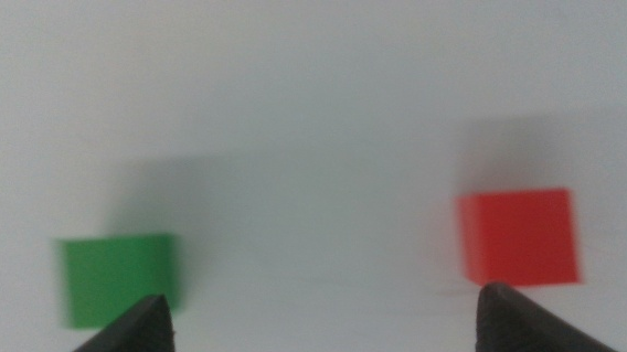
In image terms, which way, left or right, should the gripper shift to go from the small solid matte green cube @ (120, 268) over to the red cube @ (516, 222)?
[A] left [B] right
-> [B]
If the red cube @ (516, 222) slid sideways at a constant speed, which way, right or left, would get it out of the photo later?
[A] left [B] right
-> [A]
